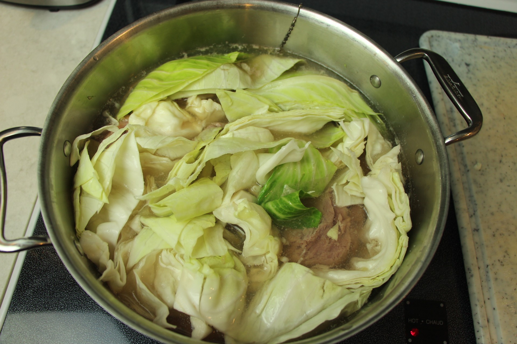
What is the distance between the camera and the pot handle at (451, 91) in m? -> I'd say 0.331 m.
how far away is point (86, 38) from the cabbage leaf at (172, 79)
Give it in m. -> They're about 0.153 m apart.
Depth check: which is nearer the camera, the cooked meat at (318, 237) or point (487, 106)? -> The nearer one is the cooked meat at (318, 237).
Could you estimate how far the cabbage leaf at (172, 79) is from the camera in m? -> It's 0.371 m away.
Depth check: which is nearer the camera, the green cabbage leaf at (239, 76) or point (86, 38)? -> It's the green cabbage leaf at (239, 76).
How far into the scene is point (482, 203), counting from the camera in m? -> 0.386 m, roughly.
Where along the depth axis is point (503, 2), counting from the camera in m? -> Roughly 0.487 m from the viewpoint.
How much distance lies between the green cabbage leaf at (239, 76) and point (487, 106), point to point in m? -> Somewhere around 0.262 m.
